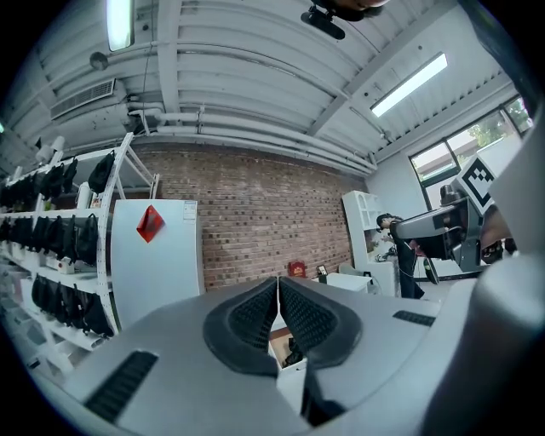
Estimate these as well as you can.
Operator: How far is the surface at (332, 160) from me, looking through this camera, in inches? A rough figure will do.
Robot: 84 in
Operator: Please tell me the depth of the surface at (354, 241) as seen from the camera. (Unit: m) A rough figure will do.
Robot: 1.91 m
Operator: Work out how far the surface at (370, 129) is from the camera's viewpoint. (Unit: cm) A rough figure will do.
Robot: 178 cm
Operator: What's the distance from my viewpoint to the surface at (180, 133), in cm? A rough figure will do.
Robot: 106 cm
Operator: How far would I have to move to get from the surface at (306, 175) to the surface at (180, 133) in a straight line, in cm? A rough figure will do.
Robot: 178 cm
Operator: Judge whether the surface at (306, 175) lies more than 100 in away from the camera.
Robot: no
